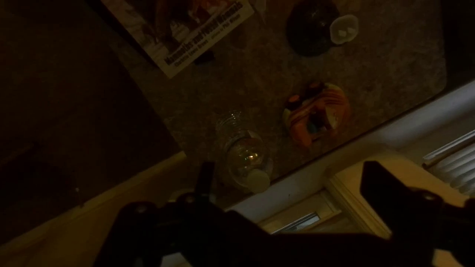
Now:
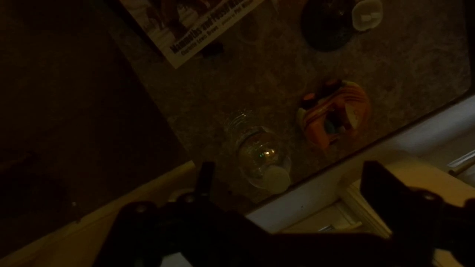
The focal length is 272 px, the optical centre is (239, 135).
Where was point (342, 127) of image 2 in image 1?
[323, 127]
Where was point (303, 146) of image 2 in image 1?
[289, 142]
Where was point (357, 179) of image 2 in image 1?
[341, 171]
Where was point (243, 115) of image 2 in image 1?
[233, 117]
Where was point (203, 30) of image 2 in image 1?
[194, 44]
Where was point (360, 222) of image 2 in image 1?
[340, 210]
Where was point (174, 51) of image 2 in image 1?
[168, 63]
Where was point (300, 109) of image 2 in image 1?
[285, 110]
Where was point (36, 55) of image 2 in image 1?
[34, 47]
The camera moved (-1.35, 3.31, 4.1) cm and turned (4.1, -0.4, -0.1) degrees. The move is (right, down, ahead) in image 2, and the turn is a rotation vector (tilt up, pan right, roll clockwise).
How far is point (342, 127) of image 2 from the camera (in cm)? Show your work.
In image 1: (323, 127)
Lens distortion: small
With the camera's turn undone = (323, 127) rotated by (-4.1, 0.4, 0.1) degrees = (325, 147)
Parallax in y = 147 - 127 = 20 px
Pixels from centre = 147 - 135 = 12 px
Depth = (focal length * move down - pixels from centre * move ahead) / parallax = (272 * 3.31 - 12 * 4.1) / 20 = (900.32 - 49.2) / 20 = 851.12 / 20 = 42.6 cm
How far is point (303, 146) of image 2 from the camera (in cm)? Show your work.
In image 1: (289, 142)
Lens distortion: small
With the camera's turn undone = (289, 142) rotated by (-4.1, 0.4, 0.1) degrees = (291, 162)
Parallax in y = 162 - 146 = 16 px
Pixels from centre = 162 - 135 = 27 px
Depth = (focal length * move down - pixels from centre * move ahead) / parallax = (272 * 3.31 - 27 * 4.1) / 16 = (900.32 - 110.7) / 16 = 789.62 / 16 = 49.4 cm
